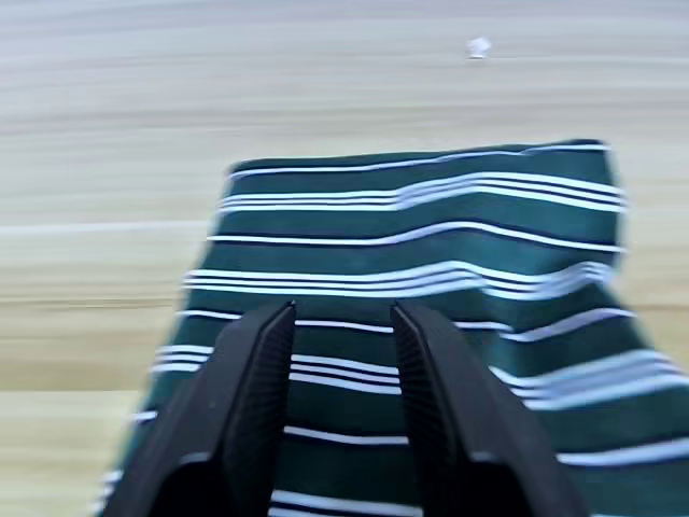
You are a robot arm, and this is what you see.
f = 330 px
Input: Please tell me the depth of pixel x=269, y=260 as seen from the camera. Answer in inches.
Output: 5.7 inches
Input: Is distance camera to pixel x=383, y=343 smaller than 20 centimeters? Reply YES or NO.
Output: YES
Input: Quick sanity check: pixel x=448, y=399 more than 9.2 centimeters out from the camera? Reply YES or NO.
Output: NO
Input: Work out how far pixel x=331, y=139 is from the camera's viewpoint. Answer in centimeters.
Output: 20.0 centimeters
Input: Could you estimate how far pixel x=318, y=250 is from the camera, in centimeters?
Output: 14.6 centimeters
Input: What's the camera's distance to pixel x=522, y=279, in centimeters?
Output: 12.9 centimeters
